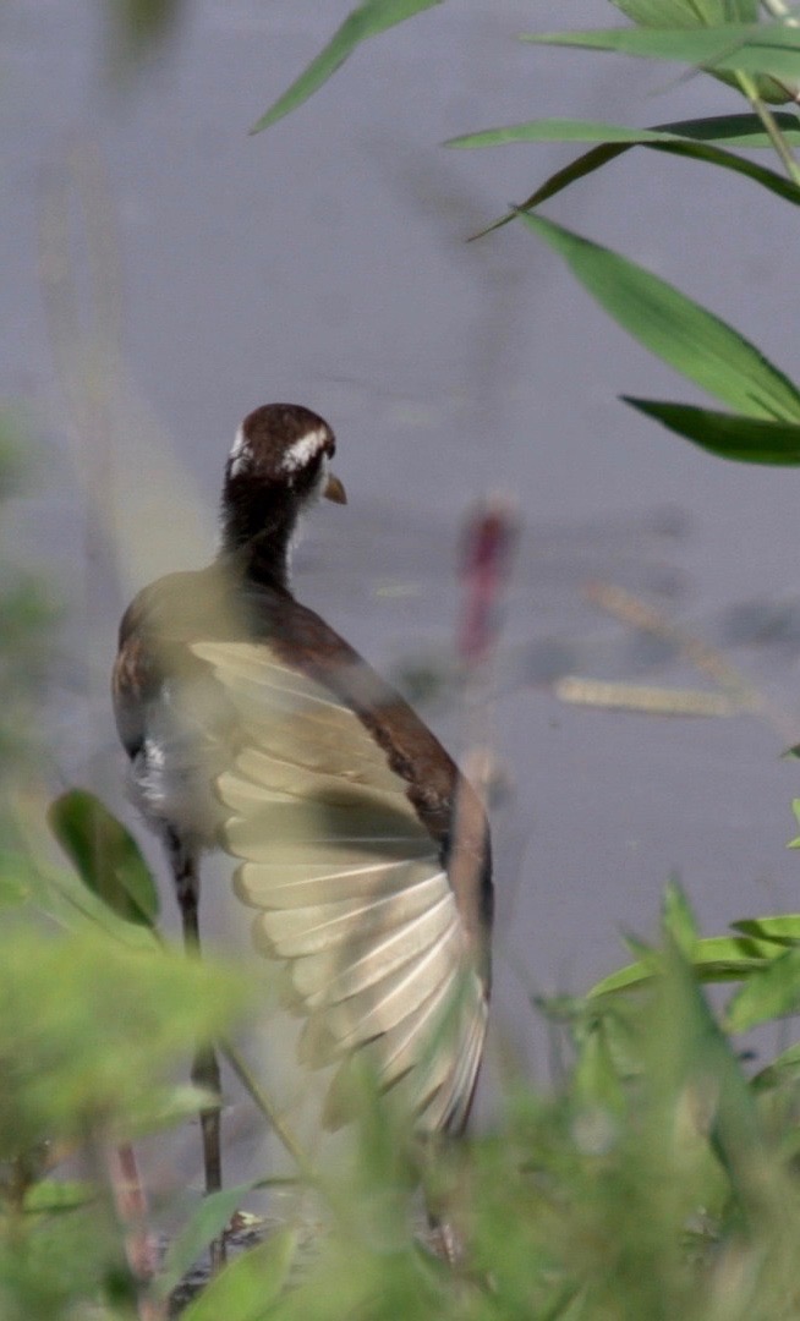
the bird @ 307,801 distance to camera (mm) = 622
